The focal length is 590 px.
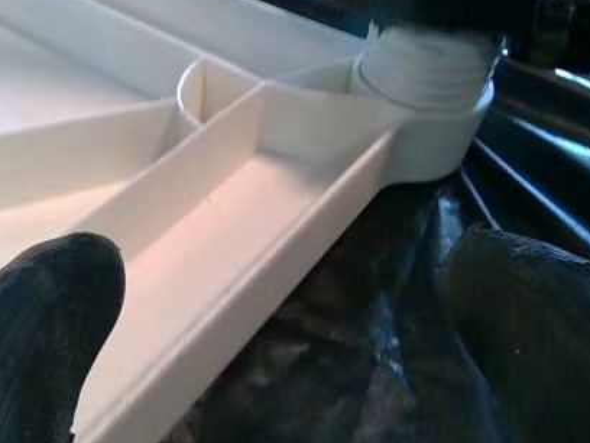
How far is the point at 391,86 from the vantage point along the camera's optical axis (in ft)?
0.723

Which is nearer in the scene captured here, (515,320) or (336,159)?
(515,320)

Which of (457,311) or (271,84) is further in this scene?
(271,84)

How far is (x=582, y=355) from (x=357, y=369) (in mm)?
117

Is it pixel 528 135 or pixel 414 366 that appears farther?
pixel 528 135

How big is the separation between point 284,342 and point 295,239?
3.6 cm

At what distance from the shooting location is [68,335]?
0.077 metres

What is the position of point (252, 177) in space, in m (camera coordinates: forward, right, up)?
(0.220, -0.016, 0.016)

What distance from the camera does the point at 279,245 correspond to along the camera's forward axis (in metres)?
0.166

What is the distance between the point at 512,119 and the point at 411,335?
14.5 centimetres

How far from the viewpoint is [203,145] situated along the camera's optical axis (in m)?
0.199

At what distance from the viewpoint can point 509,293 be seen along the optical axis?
0.087 m

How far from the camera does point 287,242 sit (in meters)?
0.169

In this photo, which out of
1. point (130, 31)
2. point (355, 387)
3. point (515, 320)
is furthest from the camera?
point (130, 31)

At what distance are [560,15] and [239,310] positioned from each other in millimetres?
128

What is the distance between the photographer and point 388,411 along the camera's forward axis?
0.175 metres

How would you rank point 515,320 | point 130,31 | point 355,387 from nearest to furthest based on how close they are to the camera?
point 515,320
point 355,387
point 130,31

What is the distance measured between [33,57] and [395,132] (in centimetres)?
17.0

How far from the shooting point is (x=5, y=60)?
0.257 metres

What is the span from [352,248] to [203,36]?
0.411 ft

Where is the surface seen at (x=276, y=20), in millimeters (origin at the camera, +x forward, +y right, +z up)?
(250, -8, 86)

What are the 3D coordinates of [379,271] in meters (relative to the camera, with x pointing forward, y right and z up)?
(0.211, 0.029, -0.017)

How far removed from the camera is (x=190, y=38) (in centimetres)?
27.2
